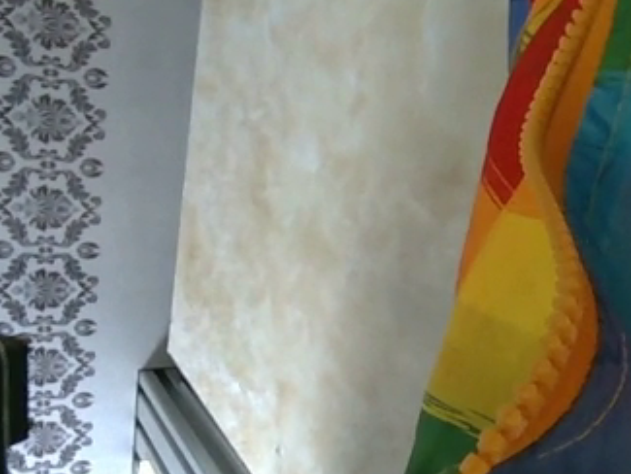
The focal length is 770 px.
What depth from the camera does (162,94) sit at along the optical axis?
55.7 centimetres

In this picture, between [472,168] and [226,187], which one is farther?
[226,187]

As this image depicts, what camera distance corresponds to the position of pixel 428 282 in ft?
0.871

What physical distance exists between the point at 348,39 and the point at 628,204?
0.204 m

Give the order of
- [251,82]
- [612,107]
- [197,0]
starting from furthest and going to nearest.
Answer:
[197,0] > [251,82] > [612,107]

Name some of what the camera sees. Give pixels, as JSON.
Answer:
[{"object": "orange zipper", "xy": [558, 342]}]

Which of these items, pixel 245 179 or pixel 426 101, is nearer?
pixel 426 101

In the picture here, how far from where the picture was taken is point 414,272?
27.3 cm

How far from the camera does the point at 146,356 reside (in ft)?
1.982

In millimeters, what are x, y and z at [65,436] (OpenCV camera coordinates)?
(-190, 153, 595)

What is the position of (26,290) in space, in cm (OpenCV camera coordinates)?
(-19.9, 3.8, 55.4)

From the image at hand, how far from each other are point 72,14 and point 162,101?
0.249ft

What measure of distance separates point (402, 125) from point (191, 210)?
238 mm

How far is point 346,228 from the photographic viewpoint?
318 millimetres

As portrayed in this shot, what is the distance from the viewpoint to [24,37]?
516mm

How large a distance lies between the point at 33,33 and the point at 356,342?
32.8 centimetres

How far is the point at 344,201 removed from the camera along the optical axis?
1.050 feet

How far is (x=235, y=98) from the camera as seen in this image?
427 millimetres
